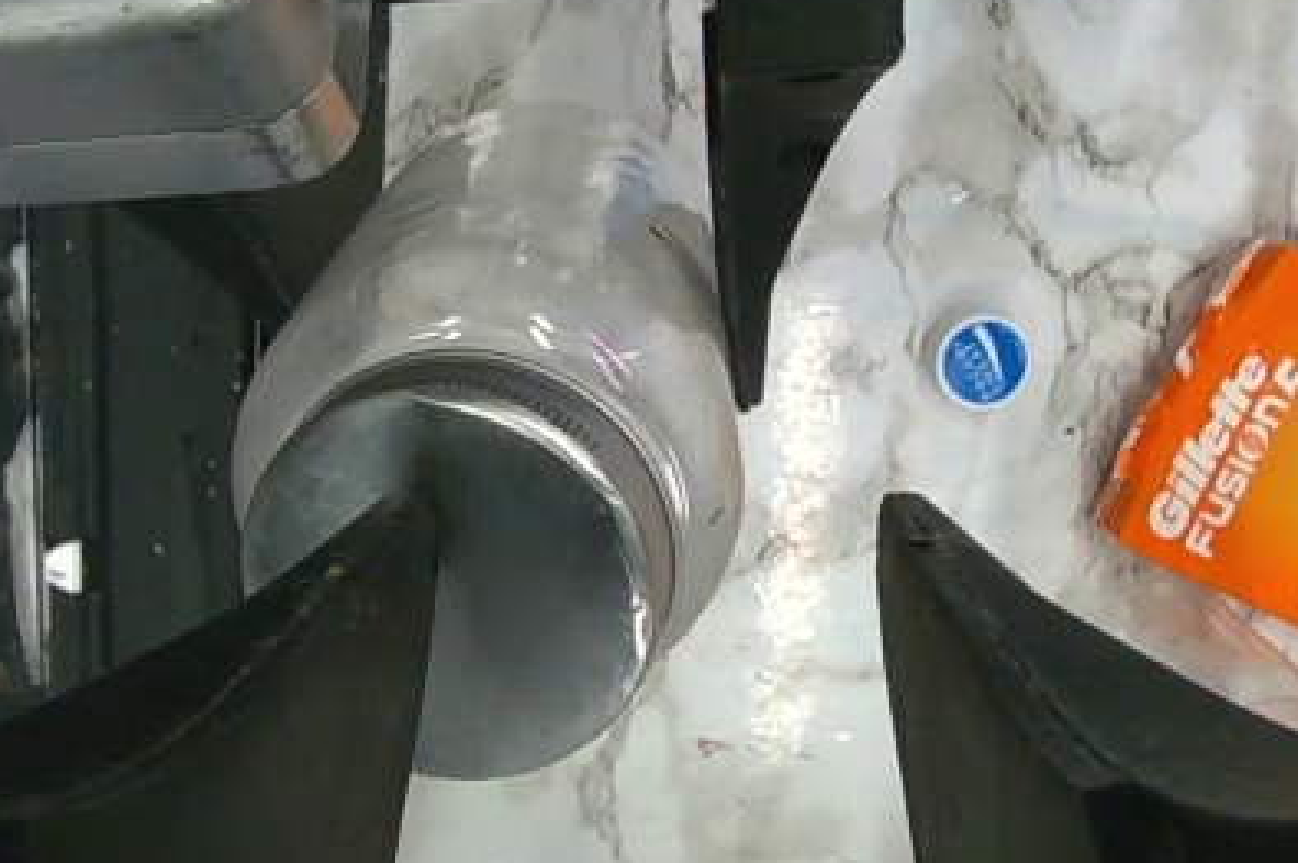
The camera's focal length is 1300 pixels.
- Which is further into the scene, the lid at <555, 574> or the blue bottle cap at <980, 363>? Tell me briefly.
- My answer is the blue bottle cap.
- 0.04 m of clearance, enough for the blue bottle cap at <980, 363>?
- yep
